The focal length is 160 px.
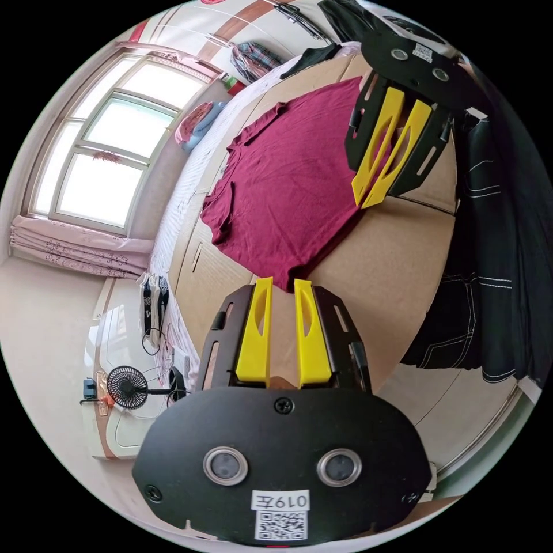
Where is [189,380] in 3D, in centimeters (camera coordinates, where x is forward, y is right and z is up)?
(60.7, -42.6, -47.6)

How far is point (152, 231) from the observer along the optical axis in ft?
7.101

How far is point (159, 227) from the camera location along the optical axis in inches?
84.67

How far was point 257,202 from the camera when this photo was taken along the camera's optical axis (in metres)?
0.401

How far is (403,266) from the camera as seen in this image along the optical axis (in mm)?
187

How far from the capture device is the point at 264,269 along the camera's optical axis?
1.096 feet

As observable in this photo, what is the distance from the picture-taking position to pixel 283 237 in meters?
0.317

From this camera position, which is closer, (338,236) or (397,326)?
(397,326)

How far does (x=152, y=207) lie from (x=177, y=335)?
248.6cm

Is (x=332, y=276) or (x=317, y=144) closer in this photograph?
(x=332, y=276)

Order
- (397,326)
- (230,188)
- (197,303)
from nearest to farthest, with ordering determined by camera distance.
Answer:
(397,326), (230,188), (197,303)

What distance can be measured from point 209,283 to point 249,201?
0.985 feet

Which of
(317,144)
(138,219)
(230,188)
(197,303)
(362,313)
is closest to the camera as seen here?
(362,313)

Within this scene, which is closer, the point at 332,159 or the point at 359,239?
the point at 359,239

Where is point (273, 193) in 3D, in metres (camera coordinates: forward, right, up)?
(0.362, -0.014, 0.209)

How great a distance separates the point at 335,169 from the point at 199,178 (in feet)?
4.271

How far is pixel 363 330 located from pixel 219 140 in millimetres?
1608

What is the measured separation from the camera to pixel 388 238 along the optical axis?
0.666 ft

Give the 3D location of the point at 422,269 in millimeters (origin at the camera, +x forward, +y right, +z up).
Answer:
(169, 194, 13)

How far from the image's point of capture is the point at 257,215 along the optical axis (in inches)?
15.38

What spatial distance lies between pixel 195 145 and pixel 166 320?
247.3 centimetres

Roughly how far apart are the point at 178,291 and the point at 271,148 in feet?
2.744

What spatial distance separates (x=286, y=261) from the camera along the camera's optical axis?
0.300m
